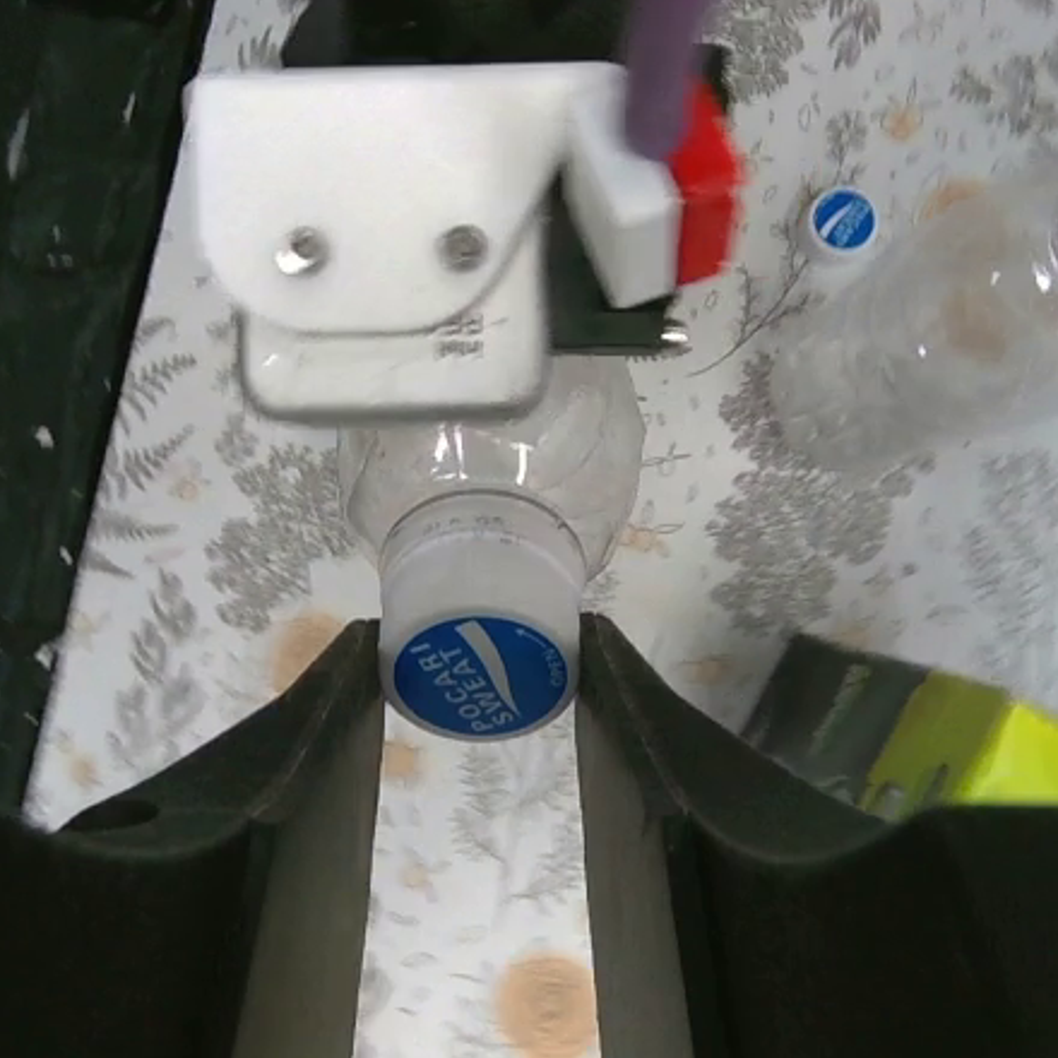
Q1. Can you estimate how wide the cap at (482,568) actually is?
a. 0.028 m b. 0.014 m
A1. a.

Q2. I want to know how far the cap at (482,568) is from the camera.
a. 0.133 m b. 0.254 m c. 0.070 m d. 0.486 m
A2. a.

